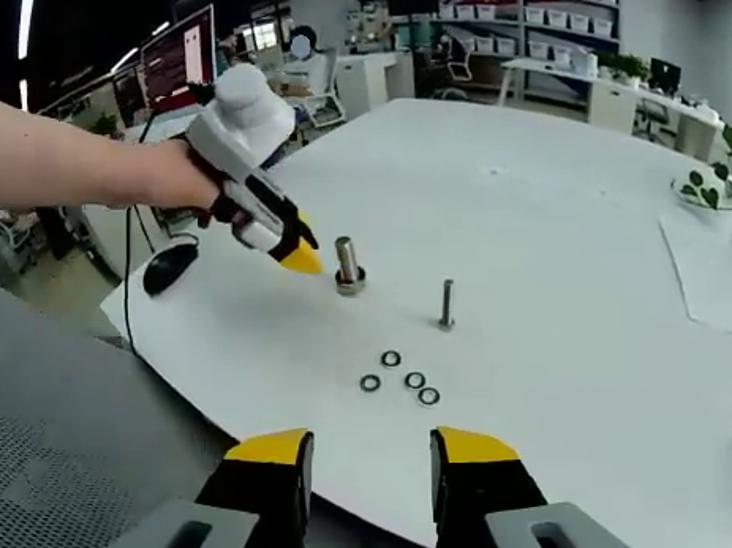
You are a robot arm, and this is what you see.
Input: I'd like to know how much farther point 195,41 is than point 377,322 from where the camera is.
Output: 196 millimetres
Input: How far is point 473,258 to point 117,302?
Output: 550 millimetres
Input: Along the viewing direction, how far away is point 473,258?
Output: 404 millimetres
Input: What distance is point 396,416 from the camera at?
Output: 264 millimetres
